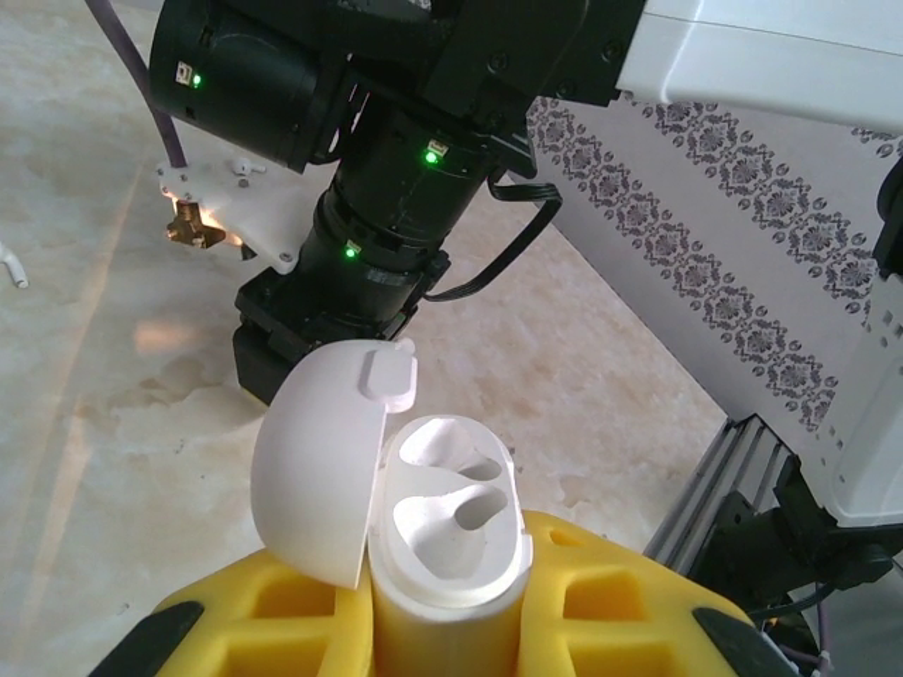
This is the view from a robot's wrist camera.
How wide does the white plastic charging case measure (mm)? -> About 37 mm, judging by the image.
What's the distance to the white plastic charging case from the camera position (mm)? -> About 73 mm from the camera.
